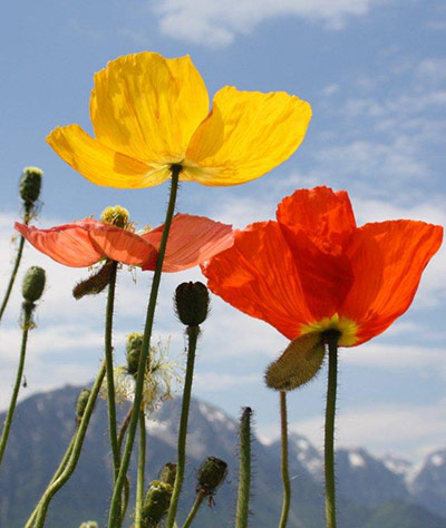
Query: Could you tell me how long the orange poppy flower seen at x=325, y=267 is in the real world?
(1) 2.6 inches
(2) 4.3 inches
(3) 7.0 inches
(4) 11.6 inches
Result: 1
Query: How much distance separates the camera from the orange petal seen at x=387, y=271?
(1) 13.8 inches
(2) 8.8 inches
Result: 1
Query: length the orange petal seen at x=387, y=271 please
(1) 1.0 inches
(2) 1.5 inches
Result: 2
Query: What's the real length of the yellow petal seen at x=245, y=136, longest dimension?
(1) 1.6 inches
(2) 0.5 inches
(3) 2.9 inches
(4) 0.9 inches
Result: 1
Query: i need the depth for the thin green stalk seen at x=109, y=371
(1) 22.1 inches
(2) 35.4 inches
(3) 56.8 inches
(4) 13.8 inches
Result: 4
